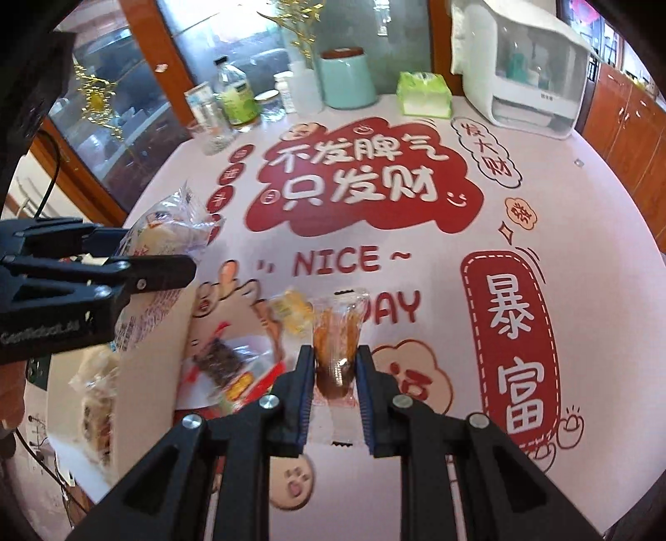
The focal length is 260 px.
how much further back is the dark packet at 221,360 compared to the spot at 381,383
Measure in centimetres.
12.4
what depth is the spot at 458,372 at
Measure in centimetres.
19.0
Range to the thin orange snack at 335,333, in centimetres?
11.2
Give the depth of the green tissue pack at 425,94 relative to the camera. Measure in centimetres.
34.1
I need to know which of the yellow packet at 294,314 and the mint canister at 348,79 is farther from the camera.
mint canister
